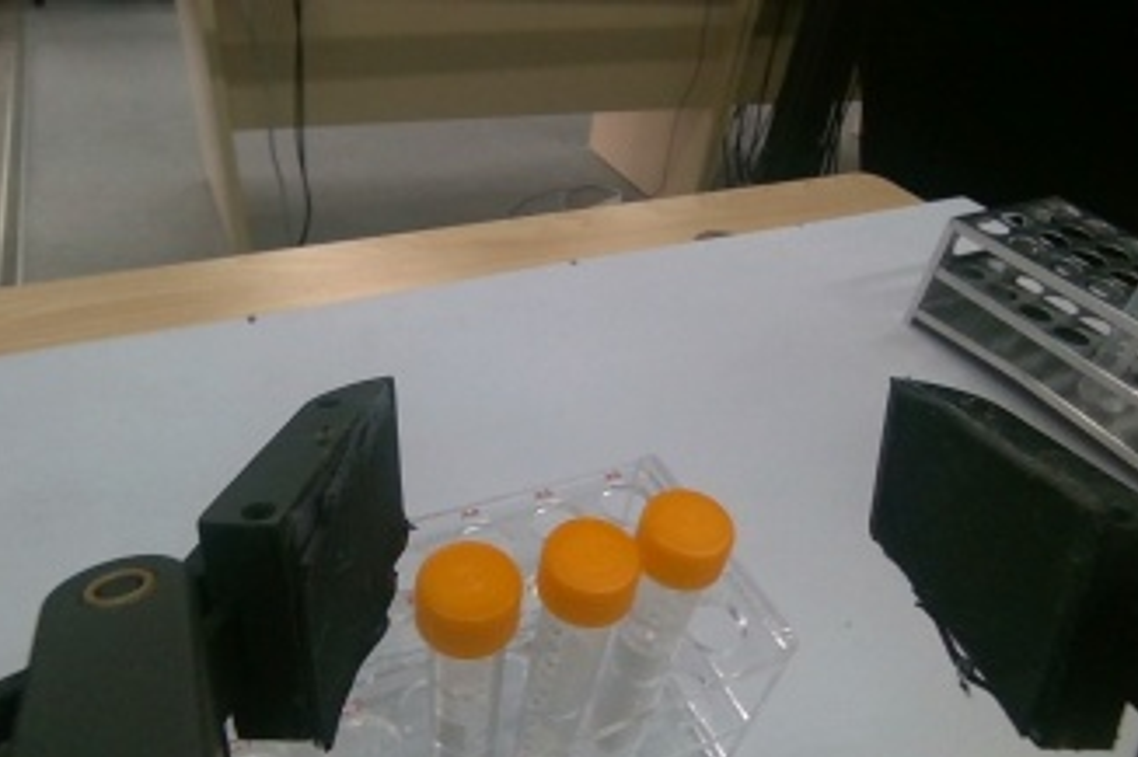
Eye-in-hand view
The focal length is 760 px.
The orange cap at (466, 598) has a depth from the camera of 0.143 meters.
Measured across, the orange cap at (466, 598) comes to 0.019 meters.
